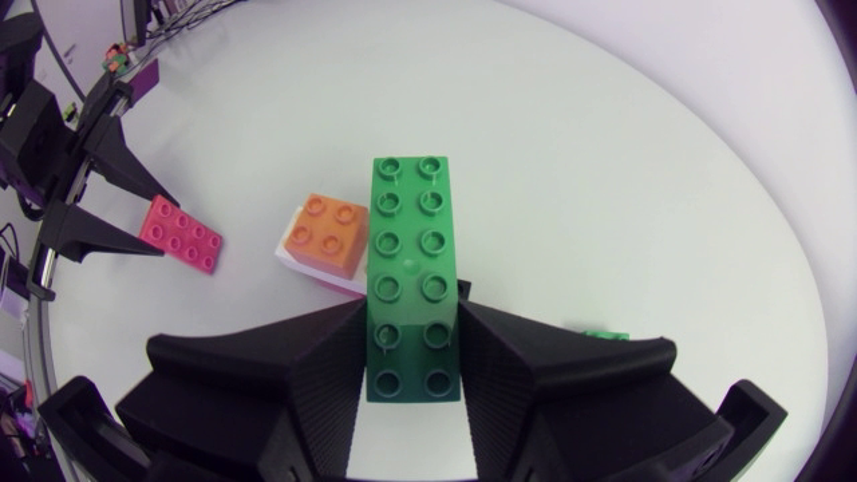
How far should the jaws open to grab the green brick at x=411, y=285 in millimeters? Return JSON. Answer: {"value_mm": 31}
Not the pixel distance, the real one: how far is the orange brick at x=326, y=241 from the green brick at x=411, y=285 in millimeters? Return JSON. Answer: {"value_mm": 48}
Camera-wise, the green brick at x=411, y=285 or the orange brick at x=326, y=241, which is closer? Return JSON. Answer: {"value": "green brick"}
